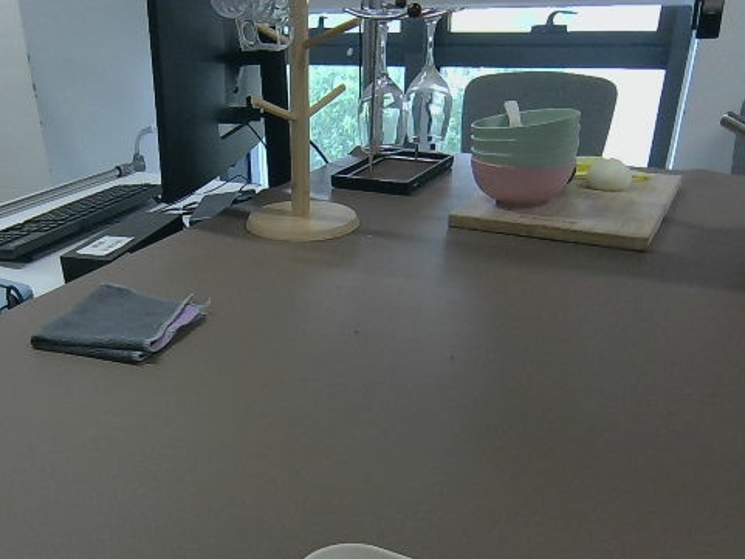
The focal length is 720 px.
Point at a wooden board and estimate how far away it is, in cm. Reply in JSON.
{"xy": [583, 216], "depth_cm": 90.0}
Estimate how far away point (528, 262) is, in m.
0.804
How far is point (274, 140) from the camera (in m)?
1.175
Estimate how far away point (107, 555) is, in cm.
41.2
